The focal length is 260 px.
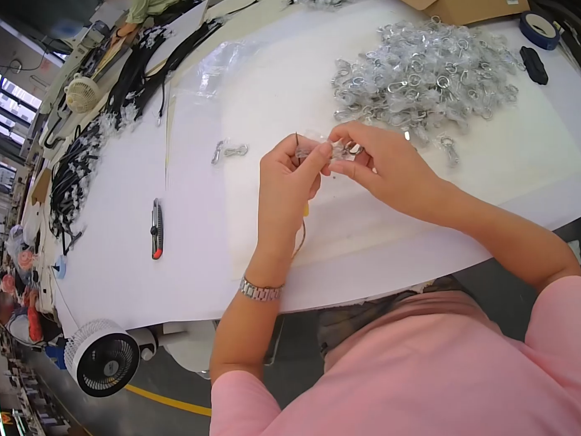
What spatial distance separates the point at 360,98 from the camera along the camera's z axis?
0.41m

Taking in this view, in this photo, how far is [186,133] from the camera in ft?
2.01

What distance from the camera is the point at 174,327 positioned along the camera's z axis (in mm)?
836

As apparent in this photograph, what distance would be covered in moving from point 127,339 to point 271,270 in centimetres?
46.6

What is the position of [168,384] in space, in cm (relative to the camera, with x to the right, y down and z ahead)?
(-85.8, 114.5, 133.6)

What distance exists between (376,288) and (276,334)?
0.93 meters

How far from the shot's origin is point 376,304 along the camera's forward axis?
1.631ft

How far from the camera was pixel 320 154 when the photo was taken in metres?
0.31

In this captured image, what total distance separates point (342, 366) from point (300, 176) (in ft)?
0.89

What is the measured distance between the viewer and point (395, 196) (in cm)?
26.2

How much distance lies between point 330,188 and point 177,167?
403mm

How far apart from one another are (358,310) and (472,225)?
12.50 inches

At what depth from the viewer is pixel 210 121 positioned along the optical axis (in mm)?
580

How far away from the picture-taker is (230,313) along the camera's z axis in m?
0.36

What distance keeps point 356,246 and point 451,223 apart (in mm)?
146

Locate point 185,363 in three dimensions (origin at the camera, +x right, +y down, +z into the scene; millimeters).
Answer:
(-404, 552, 793)

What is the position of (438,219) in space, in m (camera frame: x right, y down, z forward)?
(0.167, 0.003, 0.255)

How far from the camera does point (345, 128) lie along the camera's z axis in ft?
0.93
